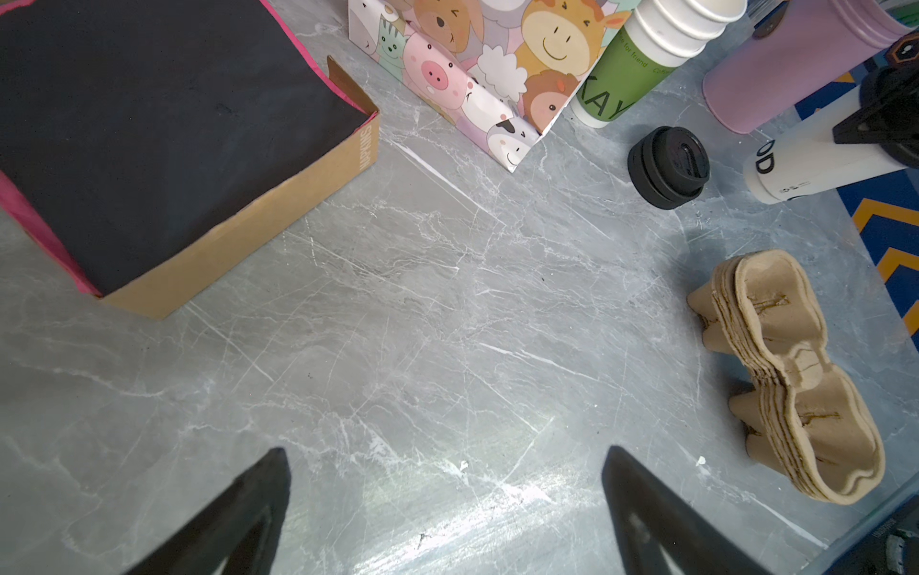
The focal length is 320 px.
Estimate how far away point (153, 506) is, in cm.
19.9
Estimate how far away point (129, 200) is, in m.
0.200
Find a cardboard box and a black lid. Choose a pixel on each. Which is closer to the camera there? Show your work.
Cardboard box: pixel (496, 61), depth ≈ 25.3 cm
Black lid: pixel (668, 160), depth ≈ 35.5 cm
Compare the depths: 25.3 < 35.5
Answer: cardboard box
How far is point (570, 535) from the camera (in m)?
0.266
